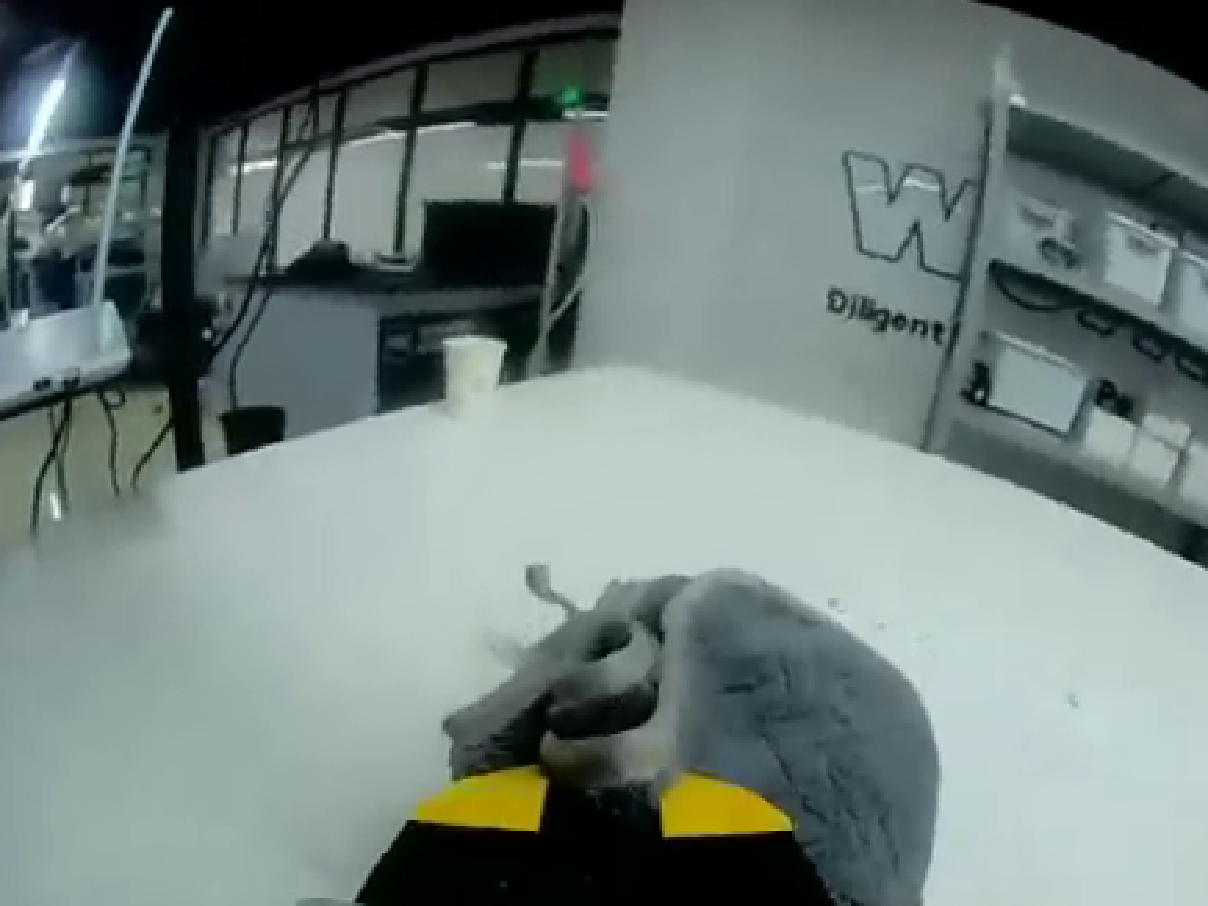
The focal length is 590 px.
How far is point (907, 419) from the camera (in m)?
2.249
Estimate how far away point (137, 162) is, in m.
3.187
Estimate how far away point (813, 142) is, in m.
2.050
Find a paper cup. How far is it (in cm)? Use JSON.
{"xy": [475, 358], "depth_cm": 62.2}
